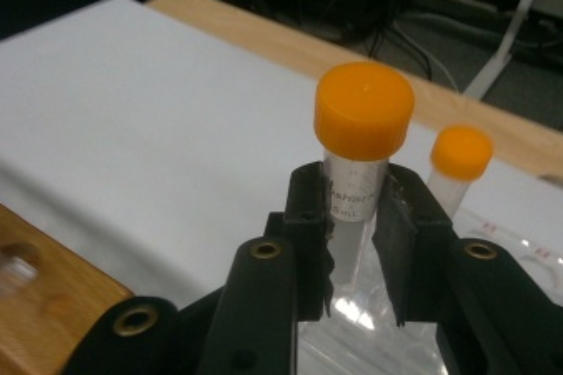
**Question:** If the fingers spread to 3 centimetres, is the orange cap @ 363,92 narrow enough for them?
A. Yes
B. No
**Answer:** A

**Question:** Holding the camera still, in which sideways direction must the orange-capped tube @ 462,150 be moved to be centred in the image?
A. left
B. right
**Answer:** A

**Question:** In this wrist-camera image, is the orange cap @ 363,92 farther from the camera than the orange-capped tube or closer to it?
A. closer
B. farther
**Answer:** A

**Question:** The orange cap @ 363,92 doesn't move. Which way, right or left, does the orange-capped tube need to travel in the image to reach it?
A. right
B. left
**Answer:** B

